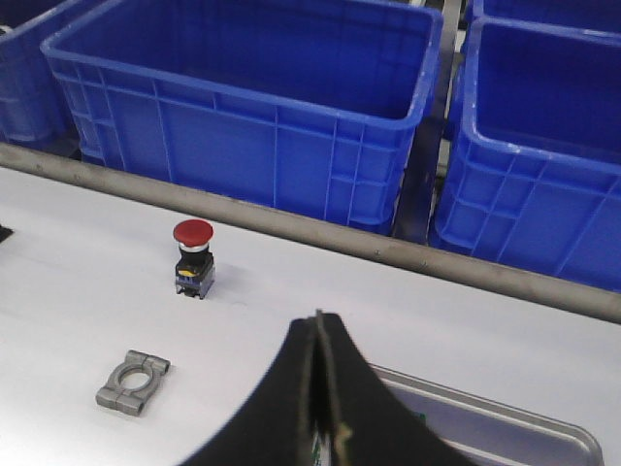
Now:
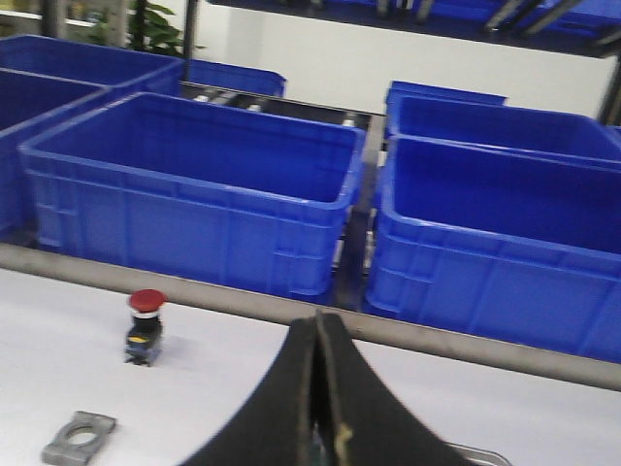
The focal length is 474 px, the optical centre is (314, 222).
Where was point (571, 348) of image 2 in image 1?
out of view
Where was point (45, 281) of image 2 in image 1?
[91, 195]
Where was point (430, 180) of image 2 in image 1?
[521, 78]
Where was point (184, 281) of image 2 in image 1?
[235, 201]
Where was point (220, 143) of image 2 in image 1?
[270, 31]
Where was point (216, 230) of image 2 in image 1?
[267, 149]
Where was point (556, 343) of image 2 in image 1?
out of view
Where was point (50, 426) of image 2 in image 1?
[103, 366]
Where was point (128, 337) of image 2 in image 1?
[177, 269]
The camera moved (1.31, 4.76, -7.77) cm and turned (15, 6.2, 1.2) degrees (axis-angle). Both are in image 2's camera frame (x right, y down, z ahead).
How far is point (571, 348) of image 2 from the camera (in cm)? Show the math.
Match in image 1: out of view, so can't triangulate
Depth ≈ 57.9 cm
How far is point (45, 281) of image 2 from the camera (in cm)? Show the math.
Match in image 1: (91, 195)
Lens distortion: small
Without the rotation = (91, 195) rotated by (-15, -6.2, -1.2) degrees = (20, 329)
Disparity in y = 329 - 281 = 48 px
Pixels from centre = 329 - 222 = 107 px
Depth = (focal length * move down - pixels from centre * move ahead) / disparity = (474 * 4.76 - 107 * (-7.77)) / 48 = (2256.24 - (-831.39)) / 48 = 3087.63 / 48 = 64.3 cm
